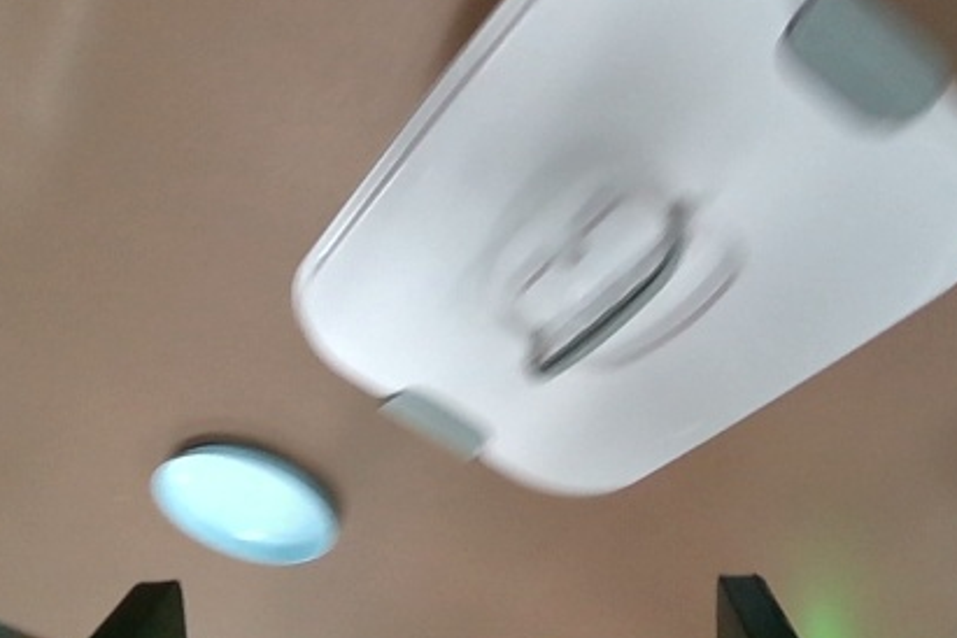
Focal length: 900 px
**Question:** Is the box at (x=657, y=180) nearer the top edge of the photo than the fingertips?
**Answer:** yes

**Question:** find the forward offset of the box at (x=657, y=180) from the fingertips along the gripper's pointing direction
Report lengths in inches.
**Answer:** approx. 9 in

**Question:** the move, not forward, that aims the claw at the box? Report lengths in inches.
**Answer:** 3 in right, then 3 in up

